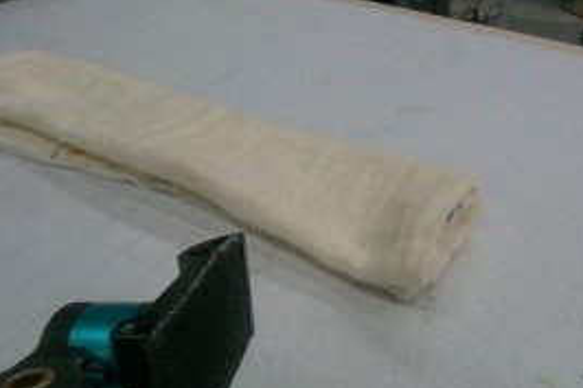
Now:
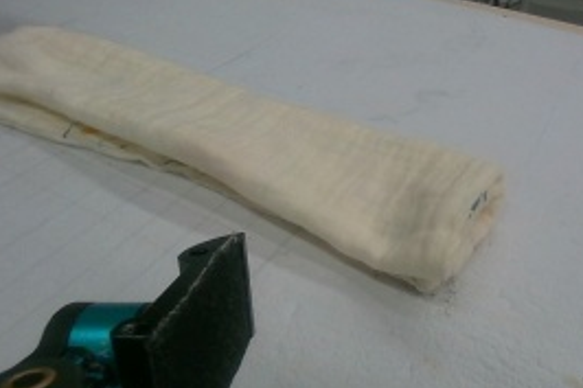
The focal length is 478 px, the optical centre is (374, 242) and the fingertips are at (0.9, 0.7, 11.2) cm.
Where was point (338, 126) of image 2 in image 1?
[320, 142]
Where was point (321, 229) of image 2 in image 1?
[304, 242]
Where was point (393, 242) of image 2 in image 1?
[373, 253]
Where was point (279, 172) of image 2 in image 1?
[263, 188]
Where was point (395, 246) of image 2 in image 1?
[375, 257]
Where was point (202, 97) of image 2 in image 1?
[187, 117]
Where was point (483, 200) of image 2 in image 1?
[458, 211]
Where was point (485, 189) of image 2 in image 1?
[460, 200]
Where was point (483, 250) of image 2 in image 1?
[460, 258]
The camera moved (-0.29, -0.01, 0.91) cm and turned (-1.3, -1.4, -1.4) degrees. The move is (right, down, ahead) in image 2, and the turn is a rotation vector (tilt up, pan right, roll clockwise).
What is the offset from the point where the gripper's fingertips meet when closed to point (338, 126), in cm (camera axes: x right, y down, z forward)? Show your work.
Same point in image 1: (320, 142)
Lens distortion: small
Corrected for the turn = (320, 142) rotated by (1.3, 1.4, 1.4) degrees = (334, 130)
Shift in x = 334 - 338 = -4 px, too small to triangulate
Estimated depth ≈ 23.5 cm
Right of the camera = (x - centre x) * depth / focal length = (338 - 374) * 23.5 / 478 = -1.8 cm
Down from the camera = (y - centre y) * depth / focal length = (126 - 242) * 23.5 / 478 = -5.7 cm
Offset = (right, down, depth) - fingertips = (-1.8, -5.7, 23.5) - (0.9, 0.7, 11.2) = (-2.7, -6.4, 12.3) cm
Would closing now pinch that exact spot? no
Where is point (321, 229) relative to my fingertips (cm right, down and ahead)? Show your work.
Same point in image 1: (304, 242)
Lens distortion: small
Corrected for the turn = (304, 242) rotated by (1.3, 1.4, 1.4) degrees = (316, 230)
Shift in x = 316 - 321 = -5 px, too small to triangulate
Estimated depth ≈ 19.3 cm
Right of the camera = (x - centre x) * depth / focal length = (321 - 374) * 19.3 / 478 = -2.1 cm
Down from the camera = (y - centre y) * depth / focal length = (229 - 242) * 19.3 / 478 = -0.5 cm
Offset = (right, down, depth) - fingertips = (-2.1, -0.5, 19.3) - (0.9, 0.7, 11.2) = (-3.0, -1.2, 8.1) cm
Would closing now pinch that exact spot? no
